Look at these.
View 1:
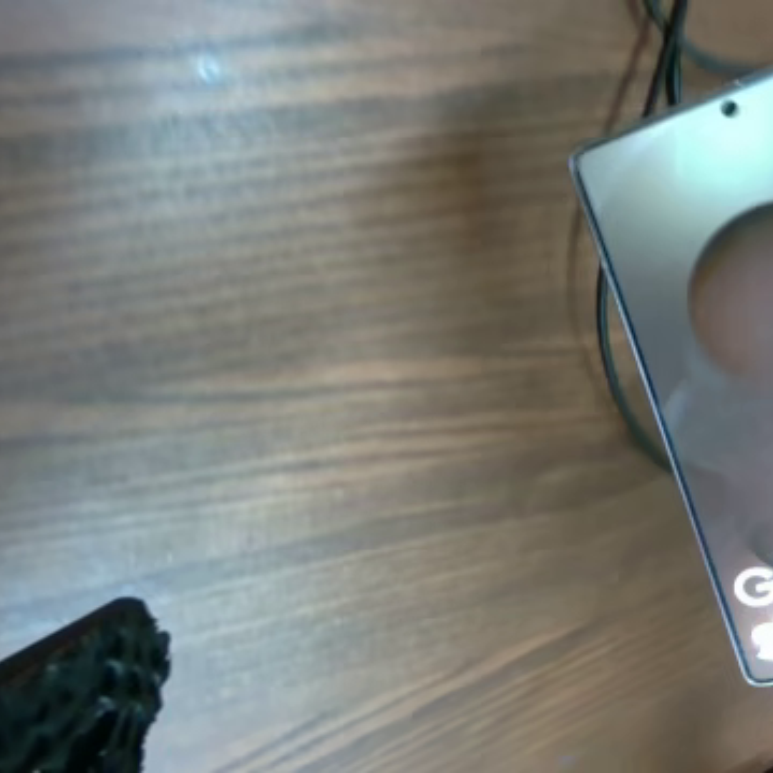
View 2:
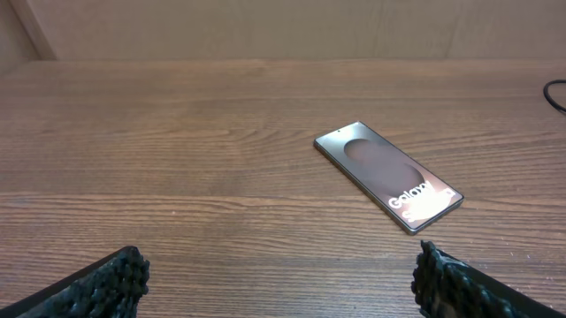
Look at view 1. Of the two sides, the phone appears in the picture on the right.
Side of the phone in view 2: right.
